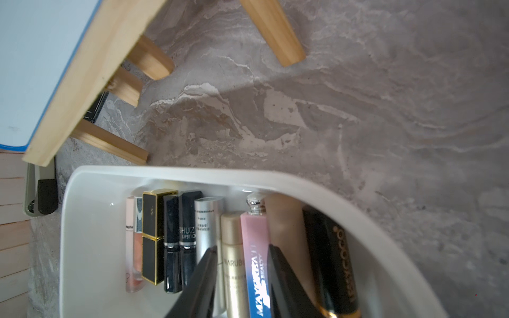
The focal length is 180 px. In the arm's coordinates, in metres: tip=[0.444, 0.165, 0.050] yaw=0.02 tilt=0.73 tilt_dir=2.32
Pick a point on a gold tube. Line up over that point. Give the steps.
Gold tube: pixel (233, 242)
Going straight down, the gripper lands at: (263, 250)
Error right in the picture ≈ -0.023 m
Error up in the picture ≈ 0.000 m
Picture right, in the arm's axes = (cos(yaw), sin(yaw)) = (cos(0.02), sin(0.02)) = (1.000, 0.020)
Picture up, in the arm's axes = (-sin(yaw), cos(yaw)) = (-0.020, 1.000)
Move = error right * picture right + error up * picture up = -0.023 * (1.000, 0.020) + 0.000 * (-0.020, 1.000) = (-0.023, 0.000) m
Goal = tip + move = (0.444, 0.165) + (-0.023, 0.000) = (0.421, 0.165) m
Distance to move = sqrt((-0.023)^2 + 0.000^2) = 0.023 m
Already lined up (within 0.02 m)? 0.023 >= 0.02, so no
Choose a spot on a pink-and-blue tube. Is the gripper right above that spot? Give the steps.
Pink-and-blue tube: pixel (253, 236)
Going straight down, the gripper lands at: (263, 250)
Error right in the picture ≈ -0.007 m
Error up in the picture ≈ 0.007 m
Picture right, in the arm's axes = (cos(yaw), sin(yaw)) = (cos(0.02), sin(0.02)) = (1.000, 0.020)
Picture up, in the arm's axes = (-sin(yaw), cos(yaw)) = (-0.020, 1.000)
Move = error right * picture right + error up * picture up = -0.007 * (1.000, 0.020) + 0.007 * (-0.020, 1.000) = (-0.007, 0.007) m
Goal = tip + move = (0.444, 0.165) + (-0.007, 0.007) = (0.437, 0.172) m
Distance to move = sqrt((-0.007)^2 + 0.007^2) = 0.010 m
Lined up (within 0.02 m)? 0.010 < 0.02, so yes
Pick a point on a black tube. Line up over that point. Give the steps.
Black tube: pixel (333, 247)
Going straight down, the gripper lands at: (263, 250)
Error right in the picture ≈ 0.037 m
Error up in the picture ≈ 0.008 m
Picture right, in the arm's axes = (cos(yaw), sin(yaw)) = (cos(0.02), sin(0.02)) = (1.000, 0.020)
Picture up, in the arm's axes = (-sin(yaw), cos(yaw)) = (-0.020, 1.000)
Move = error right * picture right + error up * picture up = 0.037 * (1.000, 0.020) + 0.008 * (-0.020, 1.000) = (0.037, 0.009) m
Goal = tip + move = (0.444, 0.165) + (0.037, 0.009) = (0.481, 0.174) m
Distance to move = sqrt(0.037^2 + 0.009^2) = 0.038 m
Already lined up (within 0.02 m)? 0.038 >= 0.02, so no
